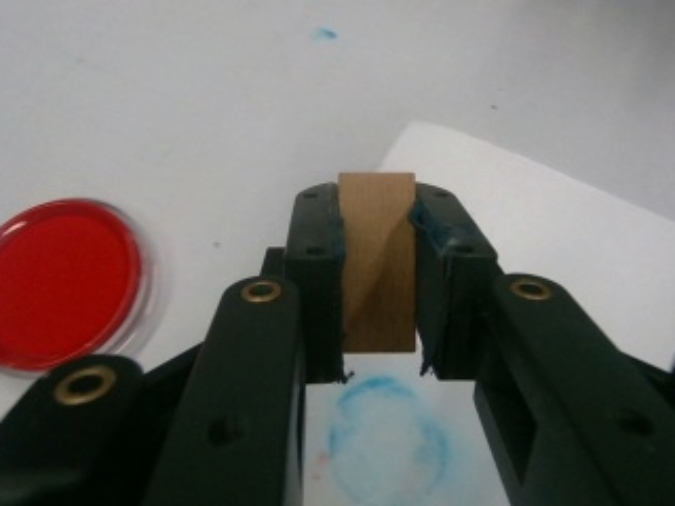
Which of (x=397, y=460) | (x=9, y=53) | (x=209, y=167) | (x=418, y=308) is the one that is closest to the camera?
(x=418, y=308)

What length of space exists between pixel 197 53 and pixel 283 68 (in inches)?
1.98

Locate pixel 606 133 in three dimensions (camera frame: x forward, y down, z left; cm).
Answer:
(21.8, -5.8, -13.0)

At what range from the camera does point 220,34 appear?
0.256 meters

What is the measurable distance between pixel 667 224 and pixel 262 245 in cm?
18.2

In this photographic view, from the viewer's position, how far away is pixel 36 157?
0.236m

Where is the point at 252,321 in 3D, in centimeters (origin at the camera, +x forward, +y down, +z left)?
(7.0, 1.0, 1.3)

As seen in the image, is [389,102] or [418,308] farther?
[389,102]

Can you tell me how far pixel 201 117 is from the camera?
23.8 cm

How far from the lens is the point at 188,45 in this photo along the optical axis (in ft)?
0.837

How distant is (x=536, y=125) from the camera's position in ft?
0.728

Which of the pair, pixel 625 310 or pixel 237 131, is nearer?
pixel 625 310

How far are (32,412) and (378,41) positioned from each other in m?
0.241

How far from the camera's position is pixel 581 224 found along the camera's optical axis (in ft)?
0.664

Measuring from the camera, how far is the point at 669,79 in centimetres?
22.6

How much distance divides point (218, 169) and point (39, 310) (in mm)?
98

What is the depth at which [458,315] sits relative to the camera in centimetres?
8.5

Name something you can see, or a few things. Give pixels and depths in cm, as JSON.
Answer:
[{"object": "wooden block", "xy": [378, 262], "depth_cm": 10.2}]
